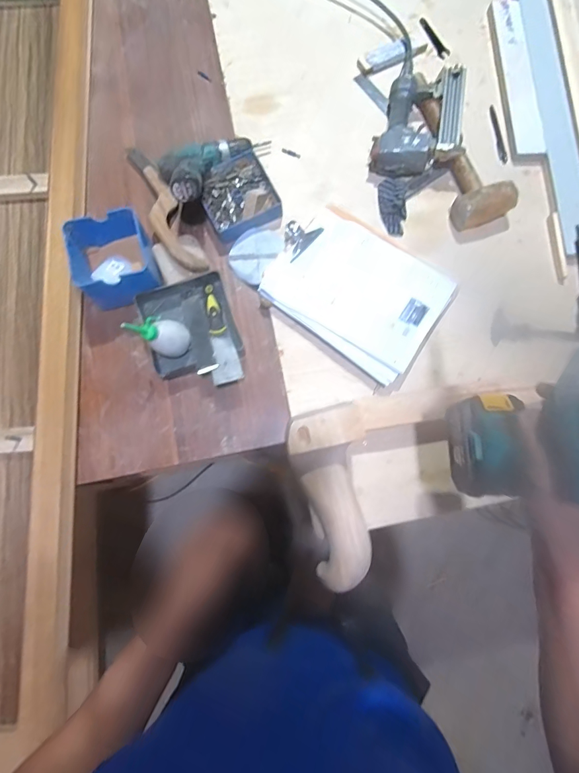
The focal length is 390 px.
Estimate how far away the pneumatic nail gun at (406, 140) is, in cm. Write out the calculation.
Edges: (412, 73), (412, 177)
Actual span ≈ 20.3 cm
Span in pixels = 177 − 73 = 104 px
Distance = focal length × actual span ÷ span in pixels = 390 × 20.3 ÷ 104 = 76.1 cm
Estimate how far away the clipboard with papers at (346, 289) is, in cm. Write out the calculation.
Edges: (278, 254), (424, 346)
Actual span ≈ 31.5 cm
Span in pixels = √((424 − 278)² + (346 − 254)²) = 173 px
Distance = focal length × actual span ÷ span in pixels = 390 × 31.5 ÷ 173 = 71.0 cm
